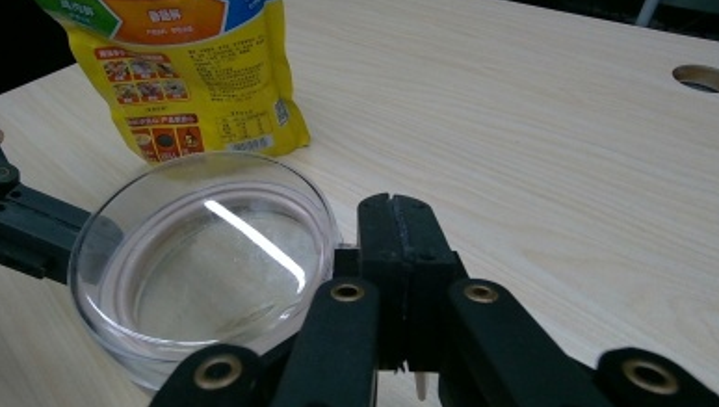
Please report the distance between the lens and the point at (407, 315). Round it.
Depth: 8 cm.
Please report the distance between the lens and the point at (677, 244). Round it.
Depth: 24 cm.
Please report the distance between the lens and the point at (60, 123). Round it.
Depth: 37 cm.
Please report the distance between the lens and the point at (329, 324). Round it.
Depth: 6 cm.
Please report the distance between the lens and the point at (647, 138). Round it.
Depth: 31 cm.
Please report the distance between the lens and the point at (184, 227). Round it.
Depth: 14 cm.
